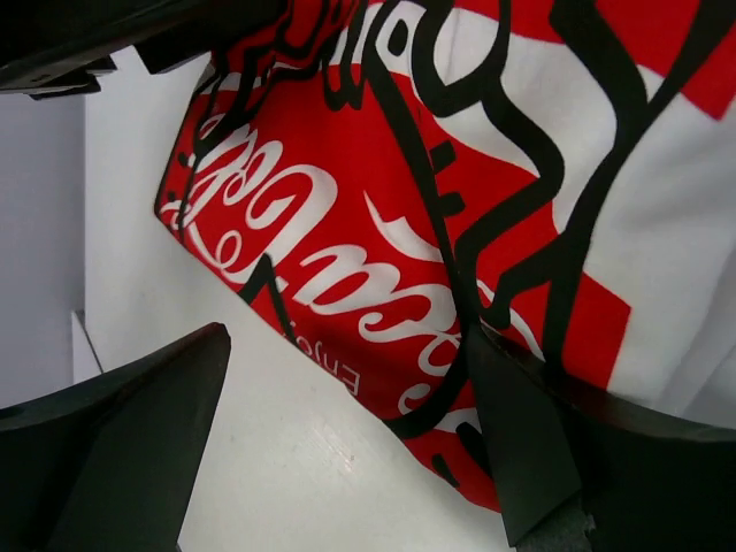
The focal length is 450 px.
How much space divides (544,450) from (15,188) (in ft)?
2.383

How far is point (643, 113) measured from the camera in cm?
8.7

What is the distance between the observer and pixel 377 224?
5.77 inches

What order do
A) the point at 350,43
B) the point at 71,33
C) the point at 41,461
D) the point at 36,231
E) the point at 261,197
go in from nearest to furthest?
the point at 41,461 → the point at 71,33 → the point at 350,43 → the point at 261,197 → the point at 36,231

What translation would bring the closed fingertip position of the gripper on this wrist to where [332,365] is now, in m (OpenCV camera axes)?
(-0.006, 0.012, 0.009)

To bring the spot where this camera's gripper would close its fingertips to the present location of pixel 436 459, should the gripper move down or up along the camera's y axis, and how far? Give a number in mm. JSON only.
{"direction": "down", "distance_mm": 38}

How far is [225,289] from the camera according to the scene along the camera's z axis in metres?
0.288

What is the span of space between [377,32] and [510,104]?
58 mm

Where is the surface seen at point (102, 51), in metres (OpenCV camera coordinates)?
(-0.081, -0.071, 0.136)

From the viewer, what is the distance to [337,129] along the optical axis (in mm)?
159

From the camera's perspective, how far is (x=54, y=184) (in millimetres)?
614

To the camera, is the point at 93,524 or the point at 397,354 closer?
the point at 93,524

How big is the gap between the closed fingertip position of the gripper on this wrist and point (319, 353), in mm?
19

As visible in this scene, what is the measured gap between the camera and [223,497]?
0.328 metres

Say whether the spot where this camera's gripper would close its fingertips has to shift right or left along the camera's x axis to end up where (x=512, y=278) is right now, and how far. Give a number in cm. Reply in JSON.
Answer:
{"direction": "right", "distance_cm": 4.2}

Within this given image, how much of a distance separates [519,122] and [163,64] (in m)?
0.190

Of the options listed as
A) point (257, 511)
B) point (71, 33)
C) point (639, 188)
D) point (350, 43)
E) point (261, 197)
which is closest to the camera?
point (639, 188)

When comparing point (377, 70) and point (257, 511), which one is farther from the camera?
point (257, 511)

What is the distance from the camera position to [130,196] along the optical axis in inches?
16.40

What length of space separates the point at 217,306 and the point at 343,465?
5.53 inches

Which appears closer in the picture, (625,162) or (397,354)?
(625,162)

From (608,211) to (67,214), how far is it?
73.7 cm

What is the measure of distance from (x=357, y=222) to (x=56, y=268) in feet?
2.298

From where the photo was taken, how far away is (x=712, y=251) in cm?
8.5

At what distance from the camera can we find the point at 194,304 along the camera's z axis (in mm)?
327

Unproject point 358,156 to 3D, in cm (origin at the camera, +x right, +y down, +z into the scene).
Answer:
(-0.3, -4.2, 15.2)

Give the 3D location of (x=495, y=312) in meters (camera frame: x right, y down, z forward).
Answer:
(0.033, 0.008, 0.116)
